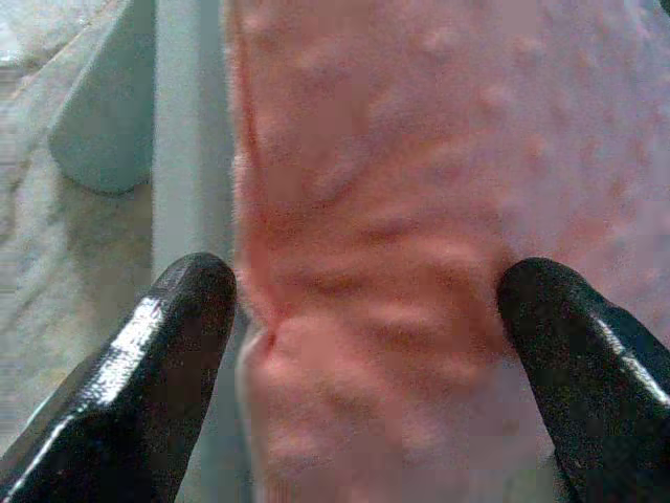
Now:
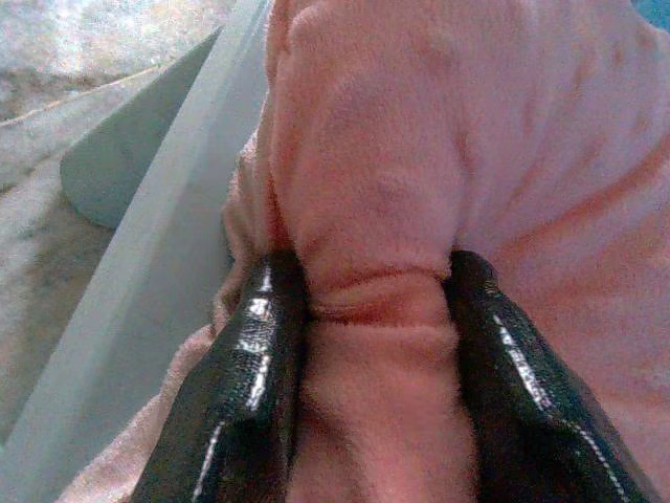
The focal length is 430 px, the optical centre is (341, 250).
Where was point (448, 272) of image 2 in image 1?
moved
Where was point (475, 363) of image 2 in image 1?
on the gripper
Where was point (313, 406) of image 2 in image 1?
moved
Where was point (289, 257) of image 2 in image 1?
moved
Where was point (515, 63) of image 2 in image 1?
out of view
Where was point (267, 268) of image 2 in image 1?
on the gripper
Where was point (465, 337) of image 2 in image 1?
on the gripper
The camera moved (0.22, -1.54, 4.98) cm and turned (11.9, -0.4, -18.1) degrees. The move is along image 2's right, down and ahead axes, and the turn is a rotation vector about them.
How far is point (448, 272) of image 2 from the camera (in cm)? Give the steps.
Same point in image 1: it moved, so can't triangulate
Depth by eye ≈ 8.4 cm
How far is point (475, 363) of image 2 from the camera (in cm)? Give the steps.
Same point in image 1: it moves with the camera, so can't triangulate
Depth by eye ≈ 7.2 cm
